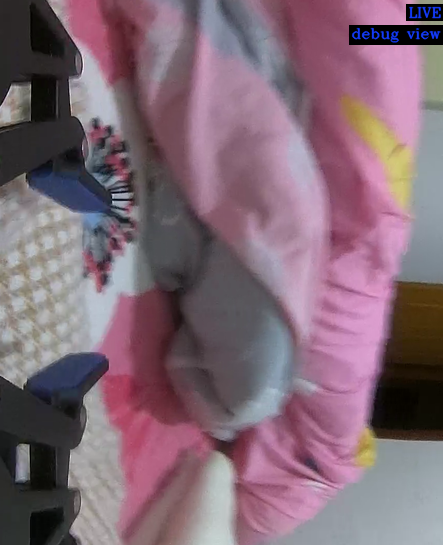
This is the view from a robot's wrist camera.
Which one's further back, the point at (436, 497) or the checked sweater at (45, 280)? point at (436, 497)
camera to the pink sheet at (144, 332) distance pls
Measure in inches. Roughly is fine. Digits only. 14
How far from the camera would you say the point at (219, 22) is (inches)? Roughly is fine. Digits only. 11
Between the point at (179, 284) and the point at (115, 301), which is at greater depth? point at (179, 284)
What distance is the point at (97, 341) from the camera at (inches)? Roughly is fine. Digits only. 12
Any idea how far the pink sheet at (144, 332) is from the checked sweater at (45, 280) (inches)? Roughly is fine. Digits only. 8
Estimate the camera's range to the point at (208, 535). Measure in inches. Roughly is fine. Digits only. 14
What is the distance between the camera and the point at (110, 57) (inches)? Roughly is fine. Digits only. 11
